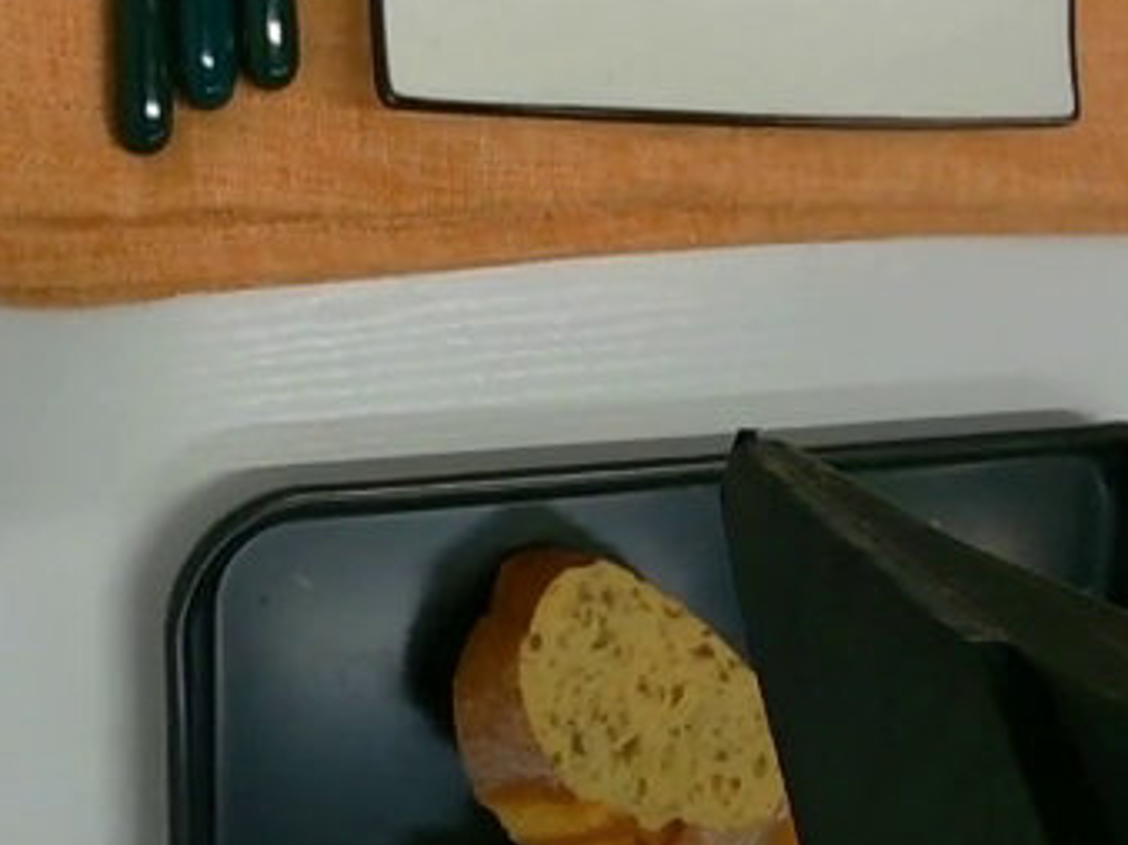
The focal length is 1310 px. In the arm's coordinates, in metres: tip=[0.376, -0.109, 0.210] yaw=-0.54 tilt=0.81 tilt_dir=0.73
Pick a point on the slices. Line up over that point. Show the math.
Slices: at (612, 716)
Going straight down, the gripper lands at: (148, 297)
Error right in the picture ≈ 0.121 m
Error up in the picture ≈ -0.119 m
Picture right, in the arm's axes = (cos(yaw), sin(yaw)) = (cos(-0.54), sin(-0.54)) = (0.858, -0.514)
Picture up, in the arm's axes = (-sin(yaw), cos(yaw)) = (0.514, 0.858)
Move = error right * picture right + error up * picture up = 0.121 * (0.858, -0.514) + (-0.119) * (0.514, 0.858) = (0.043, -0.164) m
Goal = tip + move = (0.376, -0.109) + (0.043, -0.164) = (0.419, -0.273) m
Length of the move = sqrt(0.043^2 + (-0.164)^2) = 0.170 m
Already lined up (within 0.02 m)? 0.170 >= 0.02, so no
